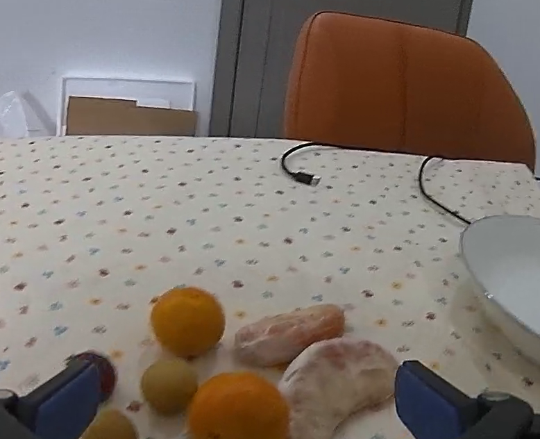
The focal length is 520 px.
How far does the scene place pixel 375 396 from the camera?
0.251 meters

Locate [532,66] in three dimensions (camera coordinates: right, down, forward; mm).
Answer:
(786, -466, 1369)

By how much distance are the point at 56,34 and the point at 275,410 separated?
5.603 feet

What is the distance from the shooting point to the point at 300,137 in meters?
0.653

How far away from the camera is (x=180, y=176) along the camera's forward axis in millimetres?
486

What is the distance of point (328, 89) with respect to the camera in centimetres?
68.9

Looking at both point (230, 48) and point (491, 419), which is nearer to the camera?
point (491, 419)

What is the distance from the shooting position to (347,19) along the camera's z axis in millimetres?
737

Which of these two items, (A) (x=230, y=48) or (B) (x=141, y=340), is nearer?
(B) (x=141, y=340)

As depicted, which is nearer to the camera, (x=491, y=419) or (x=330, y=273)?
(x=491, y=419)

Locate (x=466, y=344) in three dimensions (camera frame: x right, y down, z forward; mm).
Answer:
(124, 77, 303)

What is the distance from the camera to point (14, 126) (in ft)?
4.830

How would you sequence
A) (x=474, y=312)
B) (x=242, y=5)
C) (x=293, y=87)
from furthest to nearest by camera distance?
(x=242, y=5) → (x=293, y=87) → (x=474, y=312)

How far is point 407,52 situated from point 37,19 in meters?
1.316

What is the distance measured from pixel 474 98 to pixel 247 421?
0.764 m

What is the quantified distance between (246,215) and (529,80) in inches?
51.92

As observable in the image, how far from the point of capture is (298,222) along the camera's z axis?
427 millimetres

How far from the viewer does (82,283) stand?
31.7 cm

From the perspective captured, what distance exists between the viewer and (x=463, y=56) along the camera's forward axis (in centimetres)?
80.9

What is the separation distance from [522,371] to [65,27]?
5.602ft

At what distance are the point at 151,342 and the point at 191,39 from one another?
155.8cm

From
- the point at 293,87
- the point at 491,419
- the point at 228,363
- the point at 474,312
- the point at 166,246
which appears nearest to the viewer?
the point at 491,419

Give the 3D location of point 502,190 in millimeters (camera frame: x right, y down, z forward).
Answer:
(279, -37, 579)
